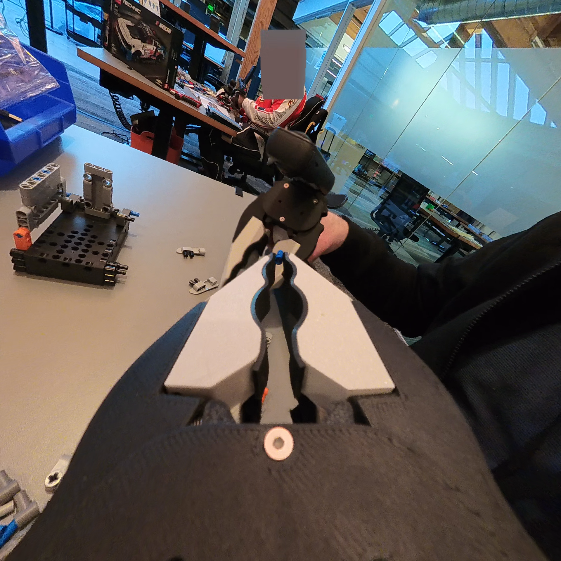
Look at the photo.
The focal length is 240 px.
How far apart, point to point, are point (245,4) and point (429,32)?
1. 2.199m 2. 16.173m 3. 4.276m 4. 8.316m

3. 4.276m

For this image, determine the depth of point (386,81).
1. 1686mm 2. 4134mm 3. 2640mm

3. 2640mm

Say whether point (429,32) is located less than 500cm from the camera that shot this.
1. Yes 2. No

1. Yes

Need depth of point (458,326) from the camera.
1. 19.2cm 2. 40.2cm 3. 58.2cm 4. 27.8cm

4. 27.8cm

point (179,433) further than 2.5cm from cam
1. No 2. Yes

2. Yes

